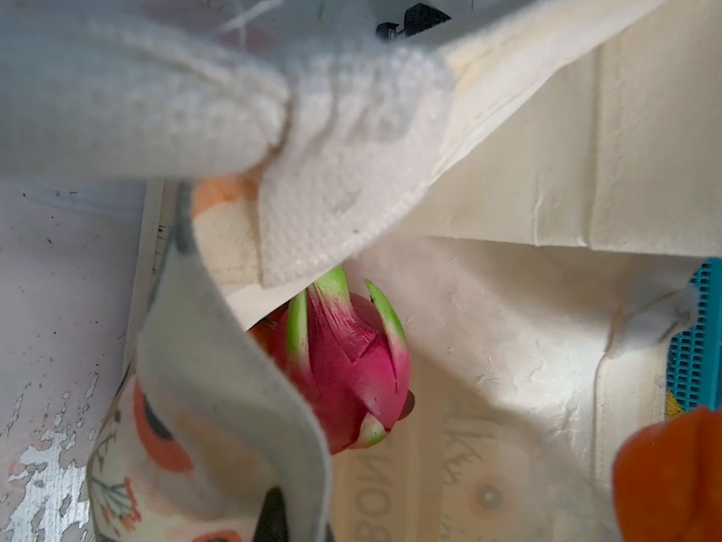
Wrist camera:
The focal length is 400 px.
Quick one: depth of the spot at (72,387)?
Approximately 24.6 cm.
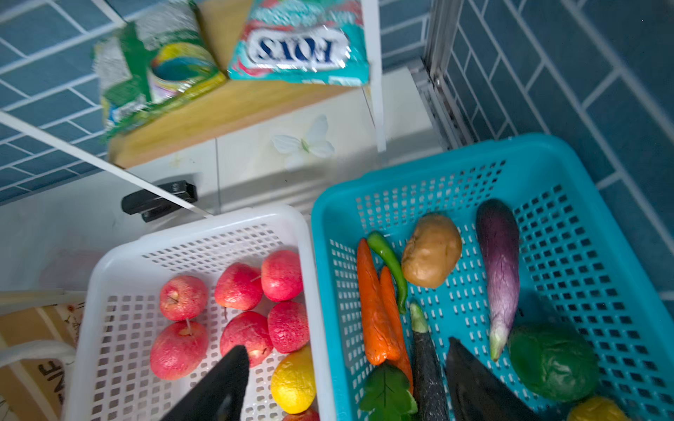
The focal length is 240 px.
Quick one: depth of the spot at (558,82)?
Approximately 23.4 cm.
